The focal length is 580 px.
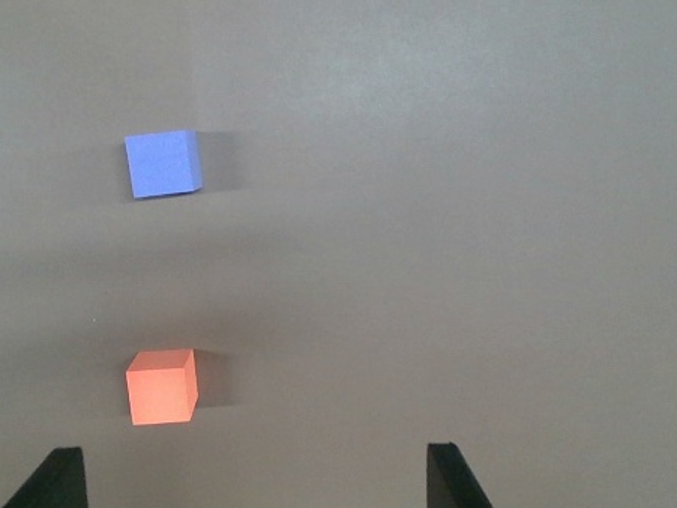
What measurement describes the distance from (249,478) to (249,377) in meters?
0.128

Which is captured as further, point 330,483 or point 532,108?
point 330,483

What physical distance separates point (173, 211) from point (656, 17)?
21.50 inches

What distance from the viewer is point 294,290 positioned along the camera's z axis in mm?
650

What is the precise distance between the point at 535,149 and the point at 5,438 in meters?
0.690

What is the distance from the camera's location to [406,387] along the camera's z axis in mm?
680

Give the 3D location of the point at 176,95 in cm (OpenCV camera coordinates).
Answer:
(-17.1, -16.7, 59.9)

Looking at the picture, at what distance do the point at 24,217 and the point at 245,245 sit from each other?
245 mm

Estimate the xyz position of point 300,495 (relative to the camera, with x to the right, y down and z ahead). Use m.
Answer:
(-0.046, 0.289, 0.700)

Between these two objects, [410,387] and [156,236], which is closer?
[156,236]

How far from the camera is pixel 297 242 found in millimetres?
639

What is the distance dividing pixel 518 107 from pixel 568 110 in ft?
0.174

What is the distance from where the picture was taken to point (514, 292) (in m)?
0.666

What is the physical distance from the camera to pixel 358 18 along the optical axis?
23.50 inches

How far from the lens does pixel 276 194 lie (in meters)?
0.627

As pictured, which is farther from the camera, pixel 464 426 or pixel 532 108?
pixel 464 426

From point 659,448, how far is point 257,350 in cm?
49.0

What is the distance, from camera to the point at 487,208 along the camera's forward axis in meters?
0.645

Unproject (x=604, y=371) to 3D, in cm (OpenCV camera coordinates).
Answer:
(30.5, 13.5, 69.2)

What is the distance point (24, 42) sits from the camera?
578mm

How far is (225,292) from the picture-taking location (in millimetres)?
645
